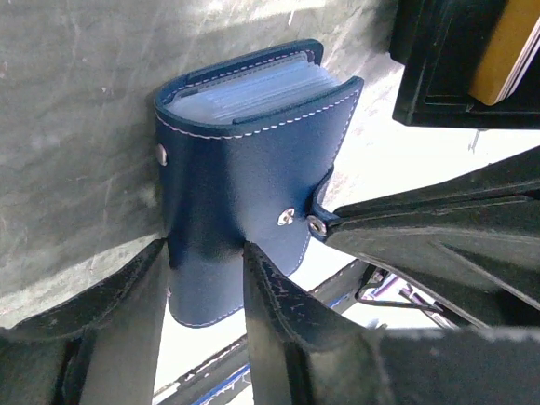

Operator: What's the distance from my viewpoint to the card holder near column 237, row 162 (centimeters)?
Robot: roughly 11.4 cm
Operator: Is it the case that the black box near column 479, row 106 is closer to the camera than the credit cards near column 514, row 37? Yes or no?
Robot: no
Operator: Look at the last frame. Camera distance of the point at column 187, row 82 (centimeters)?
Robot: roughly 11.8 cm
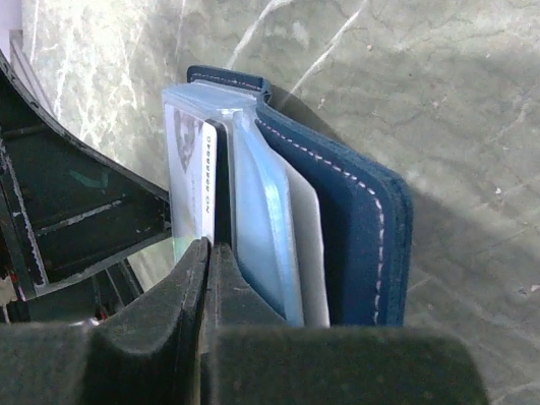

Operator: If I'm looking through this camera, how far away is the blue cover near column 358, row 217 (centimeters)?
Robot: roughly 10.6 cm
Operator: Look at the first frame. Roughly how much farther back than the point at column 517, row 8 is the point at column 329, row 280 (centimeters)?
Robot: roughly 25.5 cm
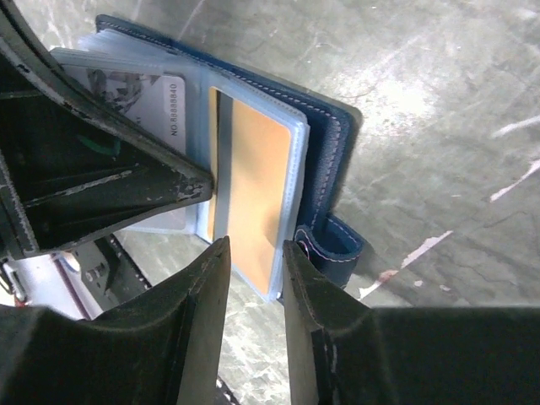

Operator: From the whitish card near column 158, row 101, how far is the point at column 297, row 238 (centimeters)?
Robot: roughly 8.9 cm
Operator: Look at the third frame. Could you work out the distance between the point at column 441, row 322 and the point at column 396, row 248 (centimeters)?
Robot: roughly 10.7 cm
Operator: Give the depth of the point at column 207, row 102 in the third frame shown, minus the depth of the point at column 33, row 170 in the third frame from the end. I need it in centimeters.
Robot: 6.4 cm
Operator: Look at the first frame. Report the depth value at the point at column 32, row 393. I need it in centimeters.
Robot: roughly 4.5 cm
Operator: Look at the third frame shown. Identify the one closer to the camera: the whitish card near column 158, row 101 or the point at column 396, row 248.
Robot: the point at column 396, row 248
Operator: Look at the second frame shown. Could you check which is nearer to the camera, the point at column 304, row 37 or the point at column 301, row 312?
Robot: the point at column 301, row 312
